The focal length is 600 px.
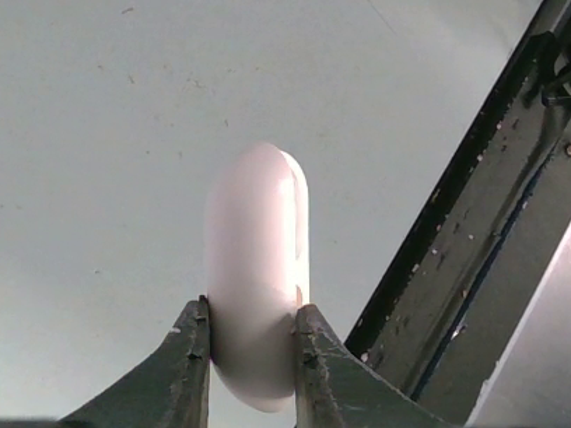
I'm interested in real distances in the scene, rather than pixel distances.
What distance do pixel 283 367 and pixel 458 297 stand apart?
358 millimetres

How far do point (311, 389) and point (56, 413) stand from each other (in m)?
0.27

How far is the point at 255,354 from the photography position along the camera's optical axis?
0.14 metres

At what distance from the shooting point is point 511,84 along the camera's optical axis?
49.4 centimetres

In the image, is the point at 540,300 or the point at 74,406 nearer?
the point at 74,406

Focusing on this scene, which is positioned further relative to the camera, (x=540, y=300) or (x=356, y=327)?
(x=540, y=300)

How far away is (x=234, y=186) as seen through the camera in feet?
0.46

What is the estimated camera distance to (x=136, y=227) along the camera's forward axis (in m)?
0.35

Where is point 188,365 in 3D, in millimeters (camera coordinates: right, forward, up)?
(-17, 102, -26)

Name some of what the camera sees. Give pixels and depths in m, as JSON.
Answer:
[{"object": "white charging case", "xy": [259, 242], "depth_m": 0.137}]

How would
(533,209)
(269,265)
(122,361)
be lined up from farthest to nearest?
(533,209), (122,361), (269,265)

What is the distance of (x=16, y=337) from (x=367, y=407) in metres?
0.28

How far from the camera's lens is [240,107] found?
376 millimetres

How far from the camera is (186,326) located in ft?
0.41

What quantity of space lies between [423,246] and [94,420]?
0.40 metres

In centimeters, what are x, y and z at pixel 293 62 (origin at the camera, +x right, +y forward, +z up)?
(0.4, 39.3, 9.7)

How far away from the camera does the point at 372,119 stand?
426 mm

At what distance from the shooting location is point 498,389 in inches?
19.43
